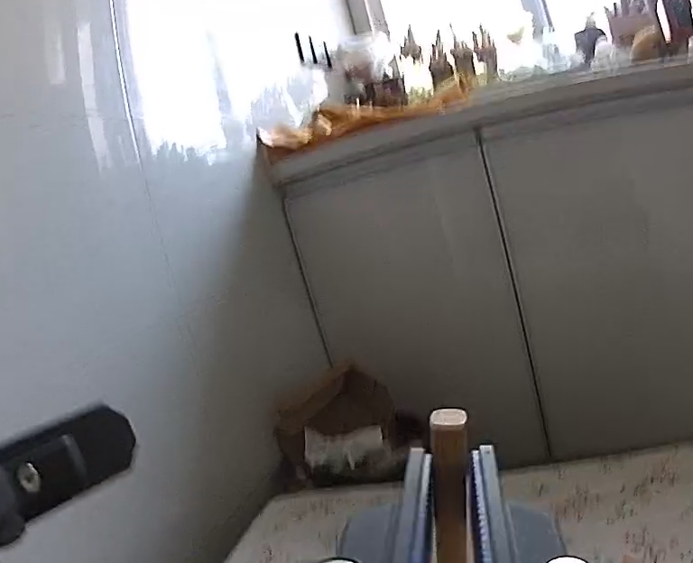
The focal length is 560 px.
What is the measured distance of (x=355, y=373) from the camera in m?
0.945

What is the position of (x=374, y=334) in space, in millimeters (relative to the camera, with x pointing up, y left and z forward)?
(-100, -52, 1058)

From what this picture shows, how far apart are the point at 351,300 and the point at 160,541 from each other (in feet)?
1.908

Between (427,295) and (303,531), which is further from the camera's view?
(427,295)

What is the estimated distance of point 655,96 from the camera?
0.768 meters

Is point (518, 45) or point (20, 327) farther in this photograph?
point (518, 45)

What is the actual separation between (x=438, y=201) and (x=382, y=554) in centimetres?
90.0

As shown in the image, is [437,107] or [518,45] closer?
[437,107]

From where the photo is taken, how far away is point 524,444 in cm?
98.9

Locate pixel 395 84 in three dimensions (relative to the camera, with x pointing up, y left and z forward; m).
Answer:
(0.555, -0.122, 1.496)

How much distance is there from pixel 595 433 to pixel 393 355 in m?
0.412

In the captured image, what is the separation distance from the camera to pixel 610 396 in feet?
2.970

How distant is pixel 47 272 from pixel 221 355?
1.063 feet

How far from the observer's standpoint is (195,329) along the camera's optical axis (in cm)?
78.5

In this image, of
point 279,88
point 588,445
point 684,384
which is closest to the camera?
point 684,384

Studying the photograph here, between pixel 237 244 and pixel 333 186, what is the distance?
21.7cm

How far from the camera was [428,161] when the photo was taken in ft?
3.091

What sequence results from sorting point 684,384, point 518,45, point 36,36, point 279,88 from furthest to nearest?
point 518,45, point 279,88, point 684,384, point 36,36

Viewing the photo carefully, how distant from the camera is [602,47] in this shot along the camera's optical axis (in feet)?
3.855

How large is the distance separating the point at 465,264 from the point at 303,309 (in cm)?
32.1

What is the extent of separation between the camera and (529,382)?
95.8 cm

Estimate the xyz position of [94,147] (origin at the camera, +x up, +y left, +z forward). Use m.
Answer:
(0.176, 0.335, 0.662)

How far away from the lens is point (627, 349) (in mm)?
875
